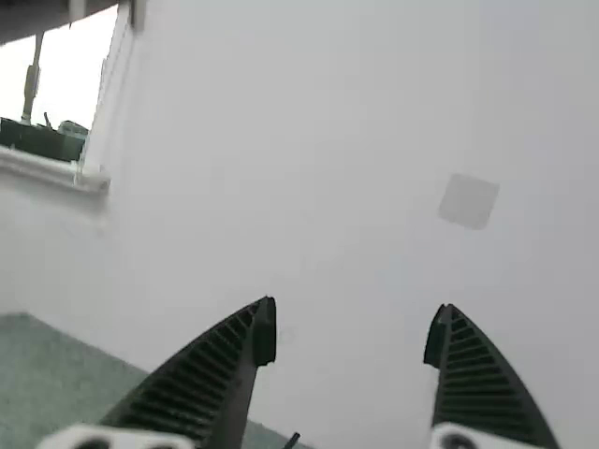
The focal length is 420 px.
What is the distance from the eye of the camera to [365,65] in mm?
547

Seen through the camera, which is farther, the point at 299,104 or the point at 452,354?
the point at 299,104

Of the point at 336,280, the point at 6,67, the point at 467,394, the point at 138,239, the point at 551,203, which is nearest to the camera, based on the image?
the point at 467,394

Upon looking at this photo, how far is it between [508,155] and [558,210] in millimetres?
80

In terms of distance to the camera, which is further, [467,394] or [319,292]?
[319,292]

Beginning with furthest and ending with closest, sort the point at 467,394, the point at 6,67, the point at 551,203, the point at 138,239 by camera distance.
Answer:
the point at 6,67 → the point at 138,239 → the point at 551,203 → the point at 467,394

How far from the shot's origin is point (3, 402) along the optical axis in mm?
482

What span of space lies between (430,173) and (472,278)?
134 millimetres

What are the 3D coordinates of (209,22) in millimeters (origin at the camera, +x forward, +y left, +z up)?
(626, 146, 300)

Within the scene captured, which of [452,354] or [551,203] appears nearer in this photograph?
[452,354]

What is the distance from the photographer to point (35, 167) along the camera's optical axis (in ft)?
2.40

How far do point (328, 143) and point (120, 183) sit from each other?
348 millimetres

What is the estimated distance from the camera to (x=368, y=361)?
21.36 inches

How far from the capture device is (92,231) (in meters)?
0.69

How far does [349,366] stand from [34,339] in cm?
48.2

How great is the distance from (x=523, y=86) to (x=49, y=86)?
0.79 meters

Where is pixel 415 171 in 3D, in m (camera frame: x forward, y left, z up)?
(0.523, -0.132, 0.067)

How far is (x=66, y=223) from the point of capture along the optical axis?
71.4cm

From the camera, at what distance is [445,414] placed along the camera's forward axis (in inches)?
3.28

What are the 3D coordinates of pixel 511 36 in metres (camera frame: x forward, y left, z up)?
(0.490, -0.235, 0.220)

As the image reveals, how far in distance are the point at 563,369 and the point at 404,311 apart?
18.0cm

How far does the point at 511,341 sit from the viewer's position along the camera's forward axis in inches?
19.13

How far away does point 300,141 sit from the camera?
0.57m
